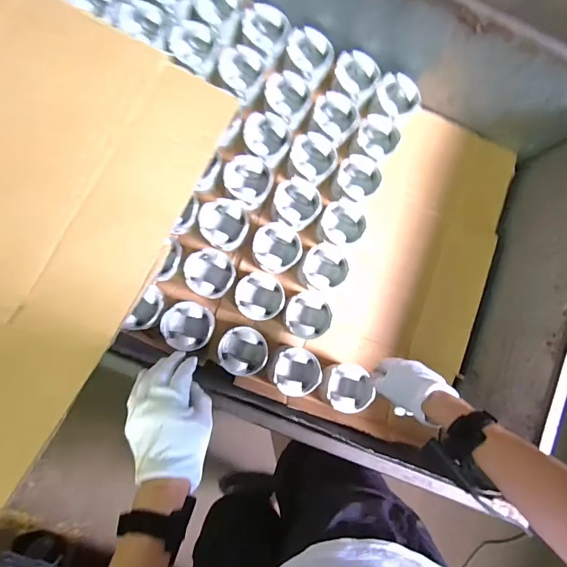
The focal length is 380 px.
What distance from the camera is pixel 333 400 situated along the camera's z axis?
733 mm

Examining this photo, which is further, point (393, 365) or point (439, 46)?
point (439, 46)

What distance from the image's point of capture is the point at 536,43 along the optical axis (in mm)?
655

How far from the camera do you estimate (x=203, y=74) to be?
0.790 meters

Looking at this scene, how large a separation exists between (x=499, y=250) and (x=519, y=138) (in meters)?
0.262

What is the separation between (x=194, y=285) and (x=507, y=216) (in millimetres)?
712

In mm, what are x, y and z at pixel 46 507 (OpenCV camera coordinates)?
(-655, 619, 1053)

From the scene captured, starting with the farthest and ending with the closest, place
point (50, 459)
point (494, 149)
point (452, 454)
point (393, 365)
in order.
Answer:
point (50, 459) > point (494, 149) > point (393, 365) > point (452, 454)

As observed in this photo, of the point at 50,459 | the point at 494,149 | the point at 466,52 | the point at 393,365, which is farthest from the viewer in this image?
the point at 50,459

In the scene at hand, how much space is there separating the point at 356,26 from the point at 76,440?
51.41 inches

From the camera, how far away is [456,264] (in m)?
0.857

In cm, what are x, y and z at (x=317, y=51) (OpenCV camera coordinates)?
(7.2, -49.5, 81.2)

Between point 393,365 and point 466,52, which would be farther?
point 466,52

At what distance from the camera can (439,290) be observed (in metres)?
0.850

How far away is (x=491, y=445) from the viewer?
0.427 m

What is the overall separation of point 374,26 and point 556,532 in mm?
860

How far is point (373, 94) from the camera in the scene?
2.682 ft

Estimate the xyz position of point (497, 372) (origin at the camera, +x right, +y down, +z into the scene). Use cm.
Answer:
(41.3, 17.1, 73.6)

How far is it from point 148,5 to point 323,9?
1.164 ft

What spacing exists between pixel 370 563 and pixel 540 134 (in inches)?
34.89

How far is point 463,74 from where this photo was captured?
31.09 inches

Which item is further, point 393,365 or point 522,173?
point 522,173

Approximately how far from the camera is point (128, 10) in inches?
29.82
